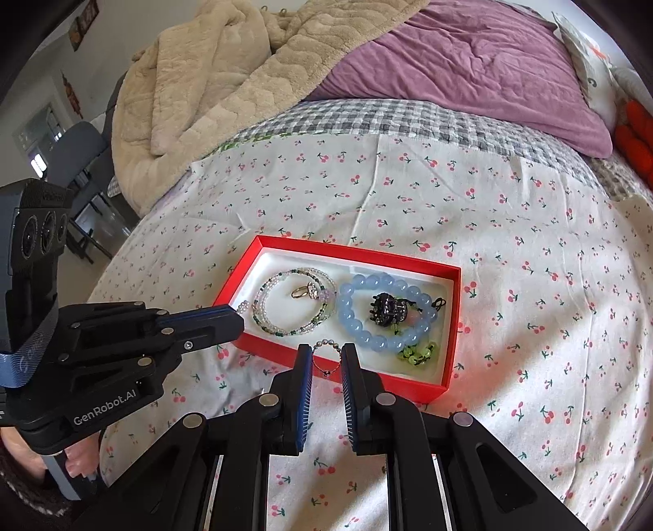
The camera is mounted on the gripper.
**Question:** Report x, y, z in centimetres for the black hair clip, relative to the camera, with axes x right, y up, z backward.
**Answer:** (4.0, -1.5, -16.8)

